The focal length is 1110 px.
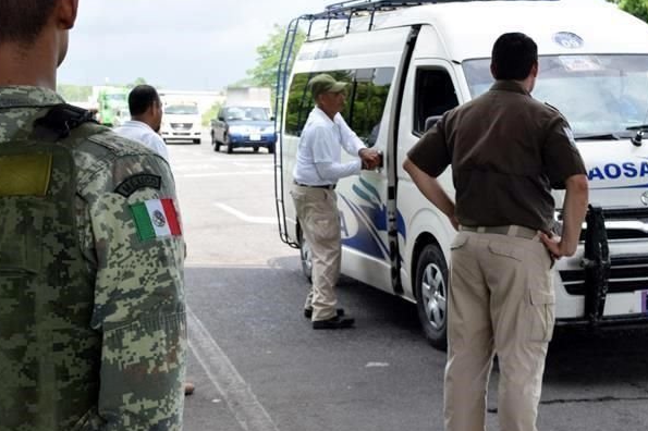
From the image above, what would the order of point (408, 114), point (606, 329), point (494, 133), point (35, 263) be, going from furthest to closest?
point (408, 114), point (606, 329), point (494, 133), point (35, 263)

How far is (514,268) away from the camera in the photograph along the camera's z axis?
16.2ft

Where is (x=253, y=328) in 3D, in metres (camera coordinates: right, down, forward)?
(-0.57, 0.90, 8.90)

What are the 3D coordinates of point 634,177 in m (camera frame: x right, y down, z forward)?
(1.91, -0.23, 6.88)

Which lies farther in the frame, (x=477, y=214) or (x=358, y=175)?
(x=358, y=175)

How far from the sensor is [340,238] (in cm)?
913

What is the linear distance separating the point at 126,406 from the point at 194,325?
7327 millimetres

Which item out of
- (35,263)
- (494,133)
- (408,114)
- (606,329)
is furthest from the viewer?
(408,114)

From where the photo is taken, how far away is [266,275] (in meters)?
11.5

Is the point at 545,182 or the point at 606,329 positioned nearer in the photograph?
the point at 545,182

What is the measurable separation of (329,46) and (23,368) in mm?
8505

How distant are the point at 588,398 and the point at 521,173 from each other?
2.16 m

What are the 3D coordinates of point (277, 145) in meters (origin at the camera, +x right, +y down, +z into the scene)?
(-0.46, -0.69, 10.97)

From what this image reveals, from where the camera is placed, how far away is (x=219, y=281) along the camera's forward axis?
1118 cm

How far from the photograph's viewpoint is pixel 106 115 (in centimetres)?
5688

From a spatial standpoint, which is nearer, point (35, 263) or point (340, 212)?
point (35, 263)

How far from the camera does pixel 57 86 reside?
6.41ft

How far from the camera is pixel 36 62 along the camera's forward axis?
1.90 meters

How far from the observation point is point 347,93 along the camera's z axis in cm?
935

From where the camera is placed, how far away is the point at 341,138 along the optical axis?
28.6 ft

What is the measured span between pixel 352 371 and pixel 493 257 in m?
2.60

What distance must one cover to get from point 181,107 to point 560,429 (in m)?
41.9

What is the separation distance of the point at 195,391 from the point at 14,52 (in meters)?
5.33
